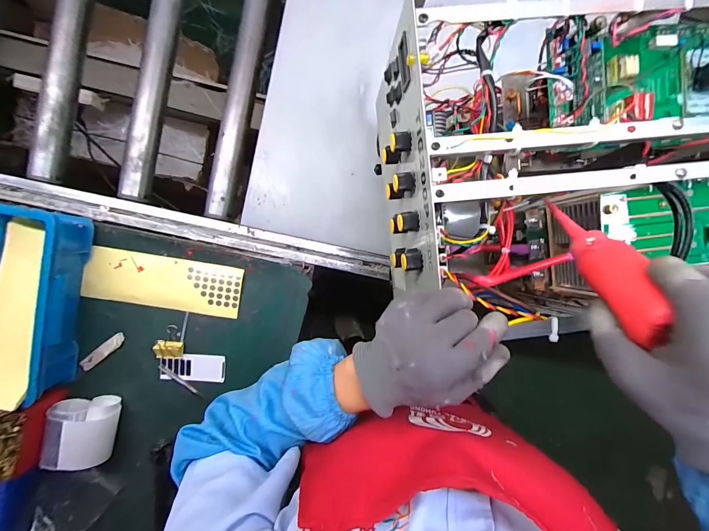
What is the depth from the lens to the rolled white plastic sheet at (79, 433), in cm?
52.5
